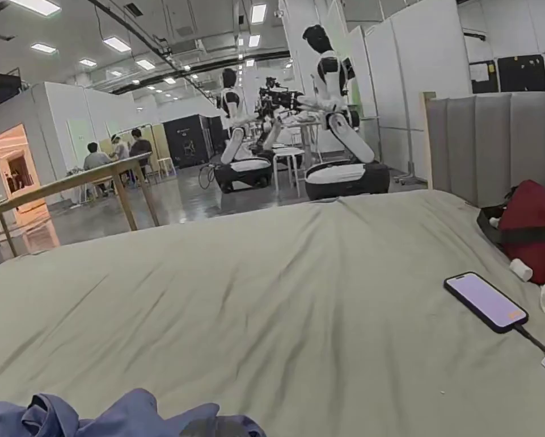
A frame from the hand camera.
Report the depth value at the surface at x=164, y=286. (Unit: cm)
roughly 67.4 cm
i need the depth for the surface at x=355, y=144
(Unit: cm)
roughly 264.4 cm
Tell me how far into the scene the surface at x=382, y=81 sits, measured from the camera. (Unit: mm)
roughly 3555 mm
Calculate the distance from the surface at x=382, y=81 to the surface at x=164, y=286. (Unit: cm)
roughly 373.5 cm
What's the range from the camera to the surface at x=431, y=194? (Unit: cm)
roughly 110.7 cm
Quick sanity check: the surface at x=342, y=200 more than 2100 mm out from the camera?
no
